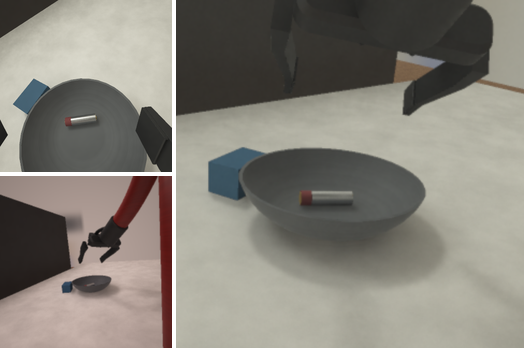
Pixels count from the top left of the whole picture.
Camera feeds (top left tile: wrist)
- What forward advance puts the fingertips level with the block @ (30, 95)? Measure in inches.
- 4.1 in
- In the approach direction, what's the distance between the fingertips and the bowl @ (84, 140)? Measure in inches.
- 2.3 in
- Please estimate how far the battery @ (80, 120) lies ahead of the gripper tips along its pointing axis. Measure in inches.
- 2.9 in
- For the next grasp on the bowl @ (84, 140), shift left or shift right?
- right
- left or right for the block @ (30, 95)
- left
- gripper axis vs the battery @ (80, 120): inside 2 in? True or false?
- false
